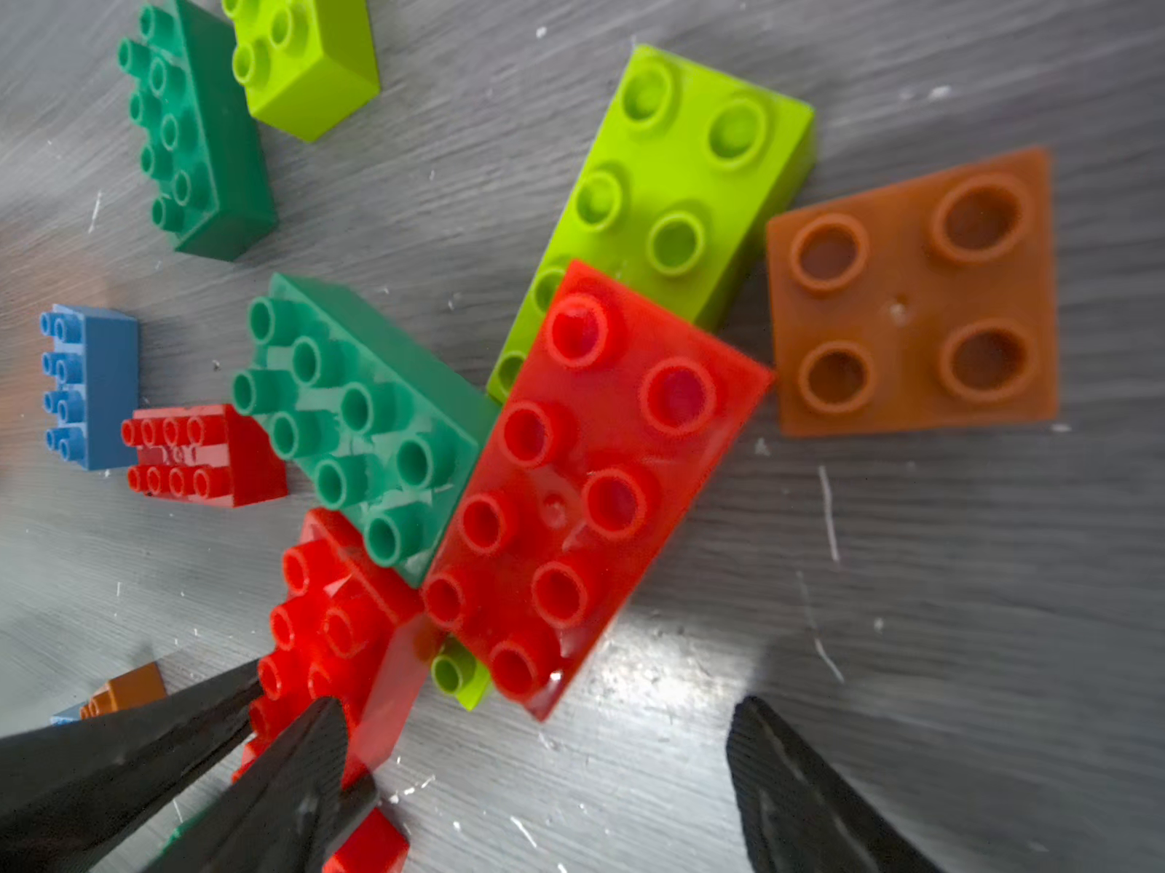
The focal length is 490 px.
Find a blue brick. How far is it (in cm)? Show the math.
Pixel: (92, 359)
Endpoints: (55, 388), (138, 385)
Apparent size = √((138 - 55)² + (388 - 385)²) = 83 px
Physical size ≈ 3.7 cm
Distance from the camera = focal length · physical size / apparent size = 490 · 3.7 / 83 = 21.8 cm
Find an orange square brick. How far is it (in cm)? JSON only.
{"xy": [913, 270], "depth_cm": 6.7}
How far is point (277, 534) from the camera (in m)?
0.184
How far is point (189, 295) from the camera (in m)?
0.197
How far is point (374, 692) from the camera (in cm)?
10.0
